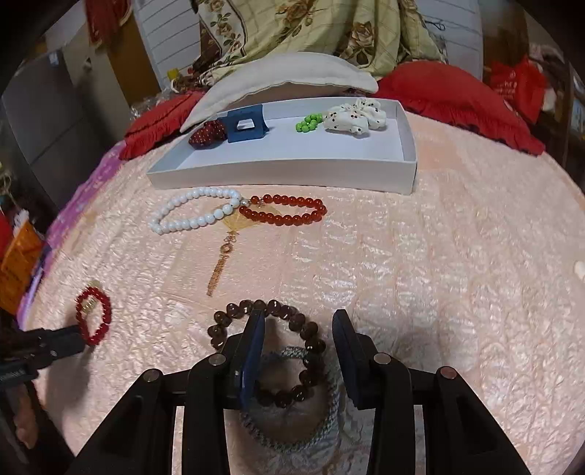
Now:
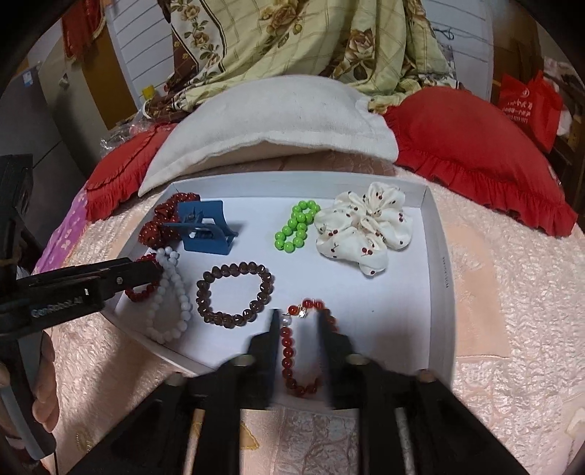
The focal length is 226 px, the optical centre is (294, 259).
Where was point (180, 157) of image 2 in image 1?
[221, 99]
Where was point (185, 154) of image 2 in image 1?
[226, 97]
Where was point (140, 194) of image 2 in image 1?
[182, 130]
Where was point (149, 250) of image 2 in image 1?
[195, 152]
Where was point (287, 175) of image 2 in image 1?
[303, 100]
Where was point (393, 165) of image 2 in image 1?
hidden
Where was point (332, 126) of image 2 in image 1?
[333, 74]
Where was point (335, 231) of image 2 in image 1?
[335, 113]
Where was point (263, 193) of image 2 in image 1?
[286, 115]
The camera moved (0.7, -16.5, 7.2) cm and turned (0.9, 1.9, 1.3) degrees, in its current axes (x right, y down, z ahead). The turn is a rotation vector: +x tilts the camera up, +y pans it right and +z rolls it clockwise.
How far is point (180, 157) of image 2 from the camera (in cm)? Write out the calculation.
In image 1: (221, 99)
Lens distortion: too large to triangulate
Depth by eye ≈ 29.7 cm
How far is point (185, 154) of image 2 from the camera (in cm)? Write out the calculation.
In image 1: (226, 97)
Lens distortion: too large to triangulate
Depth by eye ≈ 29.2 cm
